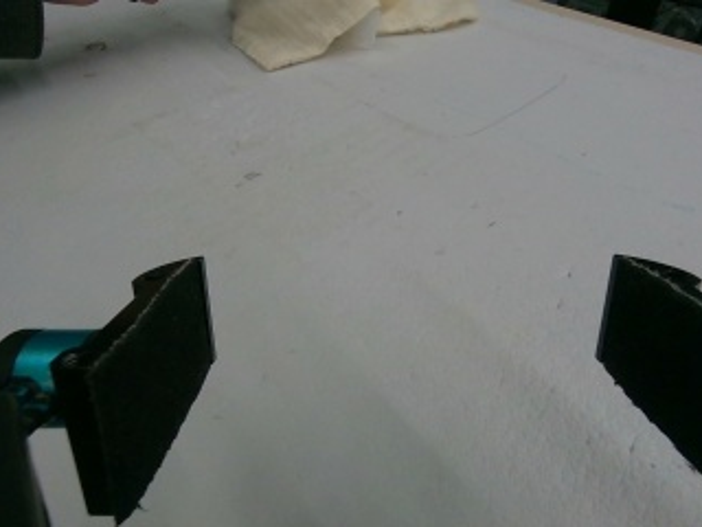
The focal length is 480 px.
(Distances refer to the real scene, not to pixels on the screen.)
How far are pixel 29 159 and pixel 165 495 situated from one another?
223 mm

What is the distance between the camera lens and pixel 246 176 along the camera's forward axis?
256 millimetres

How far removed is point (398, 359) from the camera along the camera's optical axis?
6.89 inches

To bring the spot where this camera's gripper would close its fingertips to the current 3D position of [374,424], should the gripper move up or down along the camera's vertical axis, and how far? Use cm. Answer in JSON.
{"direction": "down", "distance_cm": 4.7}

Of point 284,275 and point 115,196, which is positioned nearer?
point 284,275

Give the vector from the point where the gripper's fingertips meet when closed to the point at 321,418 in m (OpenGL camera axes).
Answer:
(-0.020, -0.045, -0.047)

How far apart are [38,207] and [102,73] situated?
0.518ft

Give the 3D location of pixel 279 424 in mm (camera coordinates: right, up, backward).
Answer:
(-24, -53, -158)

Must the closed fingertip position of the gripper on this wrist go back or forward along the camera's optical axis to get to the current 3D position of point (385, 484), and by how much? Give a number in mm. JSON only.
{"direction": "forward", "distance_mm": 32}

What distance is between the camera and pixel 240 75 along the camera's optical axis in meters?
0.344

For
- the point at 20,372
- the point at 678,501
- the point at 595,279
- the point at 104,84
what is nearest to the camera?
the point at 20,372

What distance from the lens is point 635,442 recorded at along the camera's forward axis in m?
0.152

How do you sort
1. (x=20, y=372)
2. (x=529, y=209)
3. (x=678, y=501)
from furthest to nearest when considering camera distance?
(x=529, y=209)
(x=678, y=501)
(x=20, y=372)

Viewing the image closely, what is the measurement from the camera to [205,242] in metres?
0.221

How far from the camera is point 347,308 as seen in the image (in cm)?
19.2

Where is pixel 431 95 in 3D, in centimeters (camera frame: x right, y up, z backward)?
(5.4, 11.2, -31.8)

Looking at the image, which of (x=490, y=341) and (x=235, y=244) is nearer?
(x=490, y=341)

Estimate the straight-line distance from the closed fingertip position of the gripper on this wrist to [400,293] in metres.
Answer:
0.086

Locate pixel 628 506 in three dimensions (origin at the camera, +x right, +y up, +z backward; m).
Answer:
(0.082, -0.071, -0.139)

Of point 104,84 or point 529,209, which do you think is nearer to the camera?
point 529,209

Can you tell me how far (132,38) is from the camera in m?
0.397

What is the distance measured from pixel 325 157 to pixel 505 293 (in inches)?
5.05

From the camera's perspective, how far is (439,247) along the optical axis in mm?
216

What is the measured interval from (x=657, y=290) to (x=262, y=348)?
5.22 inches

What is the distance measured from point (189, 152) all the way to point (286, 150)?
0.055 m

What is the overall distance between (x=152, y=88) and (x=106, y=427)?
0.320m

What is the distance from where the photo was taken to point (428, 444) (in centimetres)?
15.2
